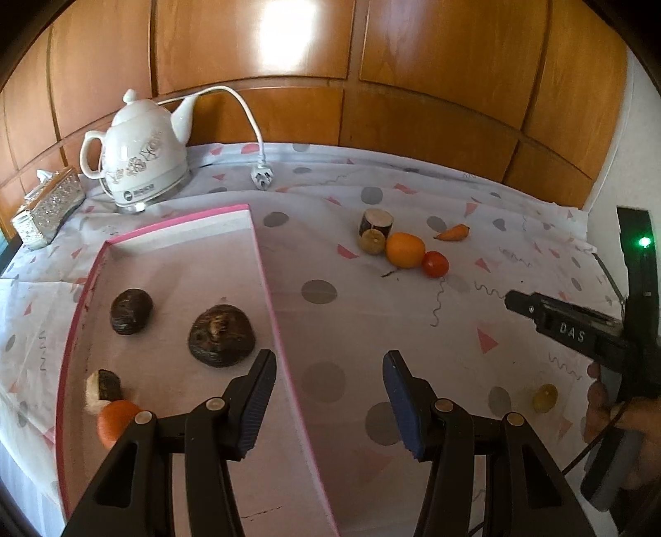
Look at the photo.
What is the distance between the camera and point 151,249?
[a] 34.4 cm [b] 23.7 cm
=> b
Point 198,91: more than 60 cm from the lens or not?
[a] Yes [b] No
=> b
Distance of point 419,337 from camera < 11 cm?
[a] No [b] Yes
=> a
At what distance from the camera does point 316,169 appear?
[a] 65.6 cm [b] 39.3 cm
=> b
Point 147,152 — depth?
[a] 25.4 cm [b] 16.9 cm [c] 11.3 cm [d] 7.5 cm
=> a
